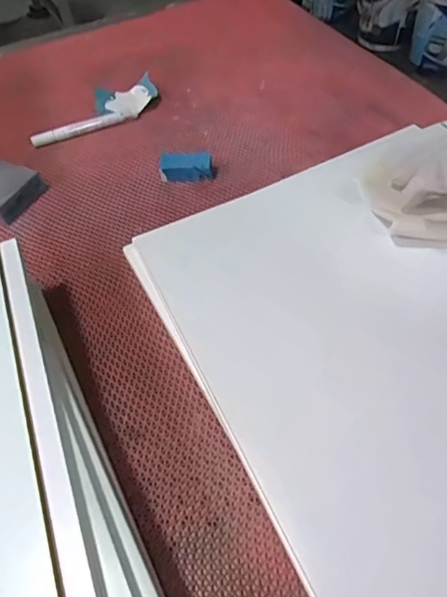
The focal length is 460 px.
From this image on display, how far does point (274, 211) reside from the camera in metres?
0.47

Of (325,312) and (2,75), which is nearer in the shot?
(325,312)

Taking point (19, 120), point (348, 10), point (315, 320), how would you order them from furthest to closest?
1. point (348, 10)
2. point (19, 120)
3. point (315, 320)

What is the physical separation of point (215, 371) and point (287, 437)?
78 millimetres

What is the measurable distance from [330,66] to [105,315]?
1.637 feet

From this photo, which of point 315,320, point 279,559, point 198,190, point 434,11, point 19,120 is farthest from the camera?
point 434,11

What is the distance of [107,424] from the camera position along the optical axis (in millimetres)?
376

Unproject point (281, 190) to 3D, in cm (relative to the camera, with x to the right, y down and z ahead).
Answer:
(6.1, -11.5, 48.9)

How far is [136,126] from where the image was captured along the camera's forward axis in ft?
2.05

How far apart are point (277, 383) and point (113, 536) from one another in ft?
0.57

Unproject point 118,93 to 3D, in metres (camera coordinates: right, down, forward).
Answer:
(-0.150, -0.293, 0.662)

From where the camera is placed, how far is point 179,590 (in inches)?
11.82

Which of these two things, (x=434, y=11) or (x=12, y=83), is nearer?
(x=12, y=83)

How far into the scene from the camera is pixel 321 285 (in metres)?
0.42

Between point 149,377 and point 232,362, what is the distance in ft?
0.24

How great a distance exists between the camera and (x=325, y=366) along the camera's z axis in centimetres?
39.5

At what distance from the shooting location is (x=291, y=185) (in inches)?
19.29

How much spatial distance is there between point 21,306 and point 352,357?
0.27m

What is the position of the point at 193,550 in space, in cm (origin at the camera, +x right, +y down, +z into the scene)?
(-2.0, 17.2, 31.6)

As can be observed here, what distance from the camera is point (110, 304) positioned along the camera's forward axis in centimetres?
45.4

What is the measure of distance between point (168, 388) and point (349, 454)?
15.5 cm

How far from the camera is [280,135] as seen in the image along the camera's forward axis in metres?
0.59

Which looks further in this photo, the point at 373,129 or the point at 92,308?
the point at 373,129
